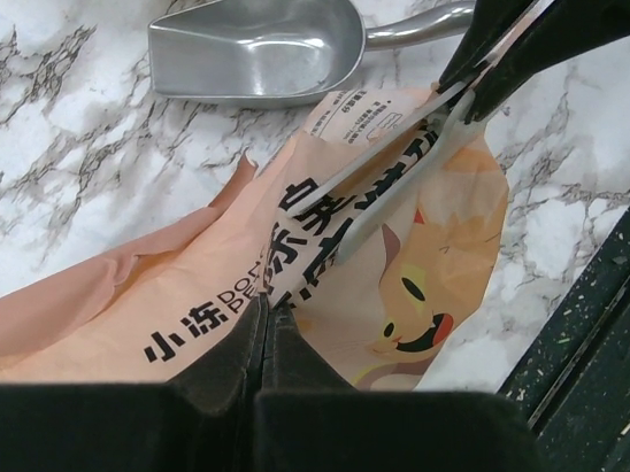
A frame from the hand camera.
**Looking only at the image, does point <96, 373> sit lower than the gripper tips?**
yes

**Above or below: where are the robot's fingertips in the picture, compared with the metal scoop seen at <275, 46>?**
below

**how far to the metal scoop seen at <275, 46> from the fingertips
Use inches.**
roughly 9.4 in

